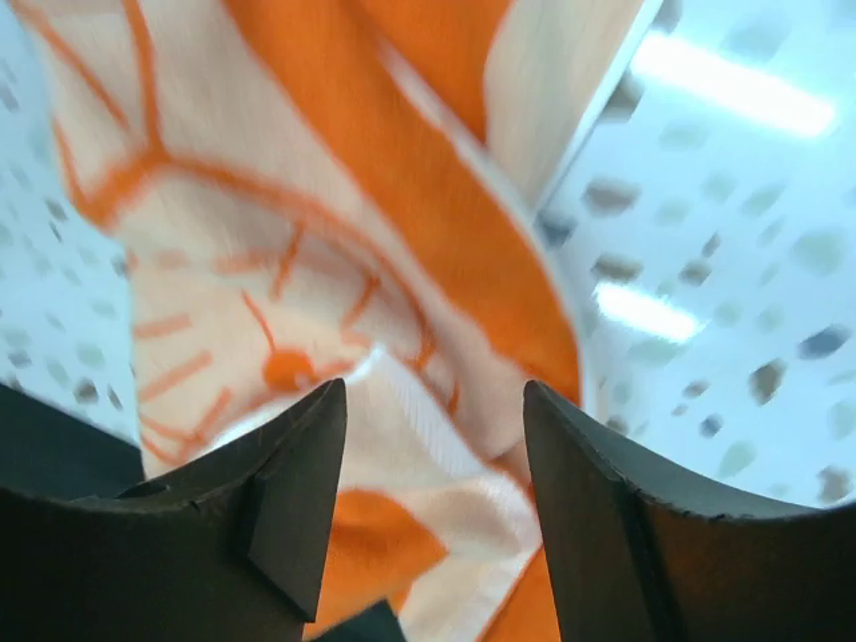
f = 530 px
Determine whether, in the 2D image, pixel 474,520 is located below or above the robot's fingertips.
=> In the 2D image, pixel 474,520 is below the robot's fingertips.
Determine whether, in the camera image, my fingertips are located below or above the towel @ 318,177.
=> In the camera image, the fingertips are below the towel @ 318,177.
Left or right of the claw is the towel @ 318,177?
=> Left, no doubt.
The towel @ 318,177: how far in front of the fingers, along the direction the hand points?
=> Looks like 9.6 cm.
